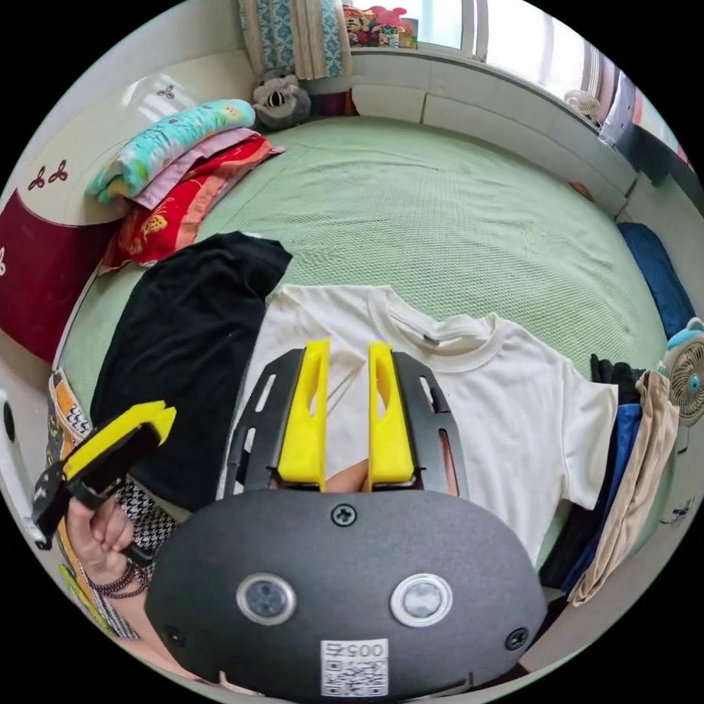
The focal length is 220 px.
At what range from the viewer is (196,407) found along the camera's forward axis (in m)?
0.236

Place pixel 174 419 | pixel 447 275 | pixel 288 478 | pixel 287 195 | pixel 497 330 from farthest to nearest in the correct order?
1. pixel 287 195
2. pixel 447 275
3. pixel 497 330
4. pixel 174 419
5. pixel 288 478

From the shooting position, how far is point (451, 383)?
0.267 m

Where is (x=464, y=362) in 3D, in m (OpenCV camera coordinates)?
(0.153, 0.014, 0.272)

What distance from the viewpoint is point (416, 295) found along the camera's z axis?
0.315 meters

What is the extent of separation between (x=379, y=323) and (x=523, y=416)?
248 millimetres

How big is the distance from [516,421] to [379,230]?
0.389 m

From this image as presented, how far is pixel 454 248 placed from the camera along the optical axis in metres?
0.347

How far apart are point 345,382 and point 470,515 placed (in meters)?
0.232

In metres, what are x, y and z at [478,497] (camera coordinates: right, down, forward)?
(0.164, 0.187, 0.212)

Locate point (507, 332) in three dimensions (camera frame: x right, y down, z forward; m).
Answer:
(0.235, -0.030, 0.276)

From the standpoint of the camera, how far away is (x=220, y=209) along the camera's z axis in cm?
46.5

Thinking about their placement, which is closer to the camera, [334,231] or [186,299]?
[186,299]

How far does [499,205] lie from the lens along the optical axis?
430mm

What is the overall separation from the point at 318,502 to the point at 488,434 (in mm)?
278

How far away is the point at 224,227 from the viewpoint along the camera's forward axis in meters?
0.422

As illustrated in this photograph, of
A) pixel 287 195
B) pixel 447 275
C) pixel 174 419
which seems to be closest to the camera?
pixel 174 419

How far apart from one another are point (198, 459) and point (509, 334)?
0.483 metres

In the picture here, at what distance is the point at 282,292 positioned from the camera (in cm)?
28.7

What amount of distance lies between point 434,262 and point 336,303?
18.7 cm

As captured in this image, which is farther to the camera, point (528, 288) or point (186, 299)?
point (528, 288)

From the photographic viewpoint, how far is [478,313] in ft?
0.982
